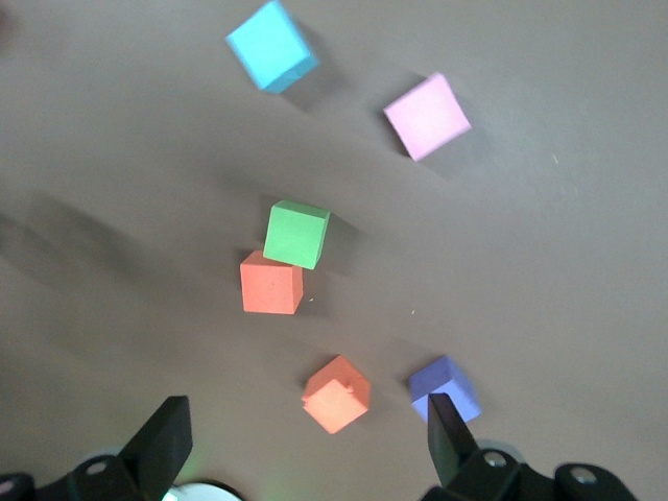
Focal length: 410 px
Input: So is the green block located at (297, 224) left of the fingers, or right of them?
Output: left
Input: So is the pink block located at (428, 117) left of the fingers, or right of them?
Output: right
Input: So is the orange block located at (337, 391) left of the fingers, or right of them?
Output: right
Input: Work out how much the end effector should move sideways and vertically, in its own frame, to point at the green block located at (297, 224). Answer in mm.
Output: left: 28 / up: 57
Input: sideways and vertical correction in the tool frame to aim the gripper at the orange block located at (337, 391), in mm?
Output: right: 15 / down: 149
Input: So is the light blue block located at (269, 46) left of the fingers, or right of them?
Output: left
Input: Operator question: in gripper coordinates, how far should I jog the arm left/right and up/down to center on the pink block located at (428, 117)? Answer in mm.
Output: right: 102 / up: 162
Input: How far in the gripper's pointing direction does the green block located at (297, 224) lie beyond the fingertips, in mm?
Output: 284
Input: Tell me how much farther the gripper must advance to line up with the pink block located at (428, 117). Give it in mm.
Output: 244
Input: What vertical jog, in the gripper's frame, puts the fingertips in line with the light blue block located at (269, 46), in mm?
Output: up: 232
